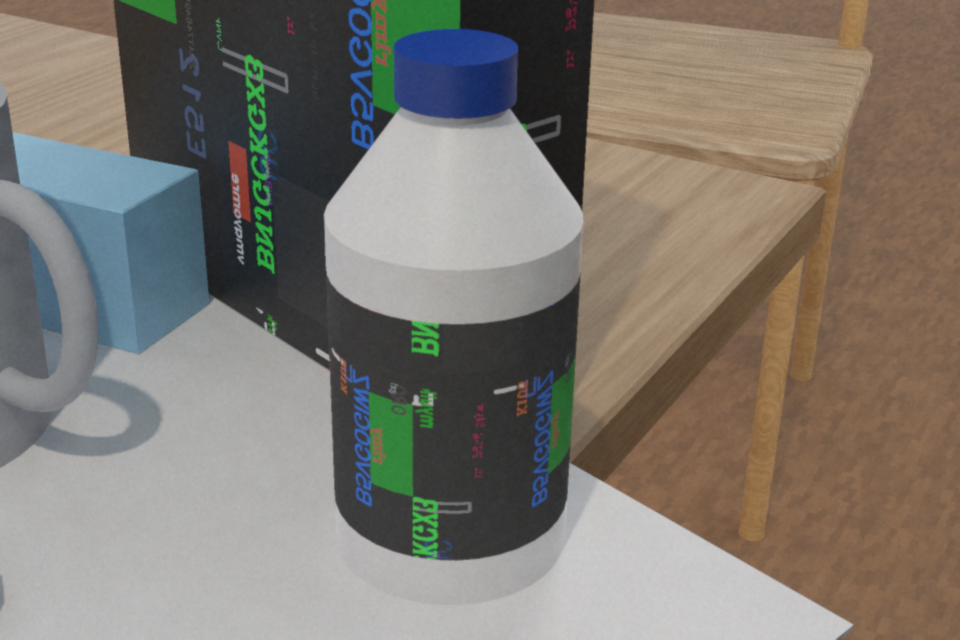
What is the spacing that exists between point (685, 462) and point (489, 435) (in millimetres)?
1354

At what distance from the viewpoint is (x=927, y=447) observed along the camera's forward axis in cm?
170.8

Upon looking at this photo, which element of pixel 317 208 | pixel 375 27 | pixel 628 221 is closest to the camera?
pixel 375 27

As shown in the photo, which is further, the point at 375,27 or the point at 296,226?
the point at 296,226

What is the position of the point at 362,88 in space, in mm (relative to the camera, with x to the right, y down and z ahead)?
(-35, -70, 412)

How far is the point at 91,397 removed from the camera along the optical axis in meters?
0.460

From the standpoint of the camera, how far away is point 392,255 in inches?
12.78

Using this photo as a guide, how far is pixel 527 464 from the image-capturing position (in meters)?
0.356

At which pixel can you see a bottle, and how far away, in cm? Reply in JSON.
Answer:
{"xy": [452, 335], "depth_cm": 33.0}

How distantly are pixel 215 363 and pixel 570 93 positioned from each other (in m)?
0.162

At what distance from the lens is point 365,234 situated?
0.330m

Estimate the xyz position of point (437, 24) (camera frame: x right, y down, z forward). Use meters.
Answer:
(-0.012, -0.081, 0.377)

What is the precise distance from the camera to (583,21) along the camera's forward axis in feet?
1.322

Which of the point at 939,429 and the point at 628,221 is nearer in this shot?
the point at 628,221

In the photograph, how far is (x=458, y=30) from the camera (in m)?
0.343

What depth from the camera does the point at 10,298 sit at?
0.409 meters

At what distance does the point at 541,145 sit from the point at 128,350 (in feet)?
0.572

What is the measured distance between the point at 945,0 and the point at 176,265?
138.25 inches
